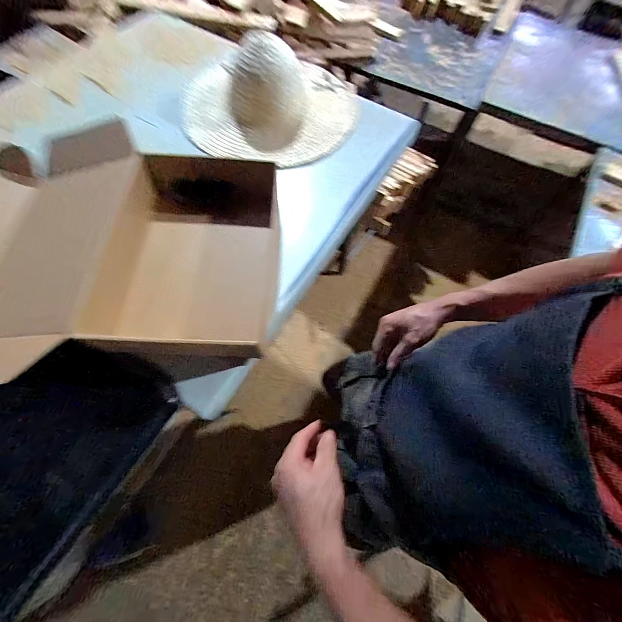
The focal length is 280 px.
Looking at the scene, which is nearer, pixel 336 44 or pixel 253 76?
pixel 253 76

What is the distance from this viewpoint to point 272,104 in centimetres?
63.2

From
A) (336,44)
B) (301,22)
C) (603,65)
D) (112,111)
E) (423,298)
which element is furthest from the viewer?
(603,65)

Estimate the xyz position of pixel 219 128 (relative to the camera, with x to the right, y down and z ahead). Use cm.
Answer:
(-21.7, -43.4, 66.0)

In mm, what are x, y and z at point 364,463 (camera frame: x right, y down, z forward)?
(71, 203, 367)

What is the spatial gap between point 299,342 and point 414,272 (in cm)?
81.9

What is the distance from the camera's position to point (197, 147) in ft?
2.081

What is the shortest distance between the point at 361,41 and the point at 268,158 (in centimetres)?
104.0

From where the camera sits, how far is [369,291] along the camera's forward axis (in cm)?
160.4

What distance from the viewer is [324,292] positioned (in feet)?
4.994

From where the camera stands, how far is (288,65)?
0.621 metres

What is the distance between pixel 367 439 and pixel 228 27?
1.289 metres

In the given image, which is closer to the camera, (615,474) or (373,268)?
(615,474)

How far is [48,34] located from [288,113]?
4.990ft

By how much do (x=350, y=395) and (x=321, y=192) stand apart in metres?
0.489

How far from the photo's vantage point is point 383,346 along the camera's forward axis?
0.456m

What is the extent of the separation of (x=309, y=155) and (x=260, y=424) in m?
1.121

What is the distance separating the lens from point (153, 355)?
0.446 meters

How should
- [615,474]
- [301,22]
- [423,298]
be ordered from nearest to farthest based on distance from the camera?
[615,474] → [301,22] → [423,298]

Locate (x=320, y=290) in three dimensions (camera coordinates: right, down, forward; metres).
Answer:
(0.050, -0.111, 1.518)

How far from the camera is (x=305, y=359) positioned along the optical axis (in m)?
1.397

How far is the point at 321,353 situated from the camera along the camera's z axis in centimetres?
142.6

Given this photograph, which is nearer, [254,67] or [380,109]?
[254,67]
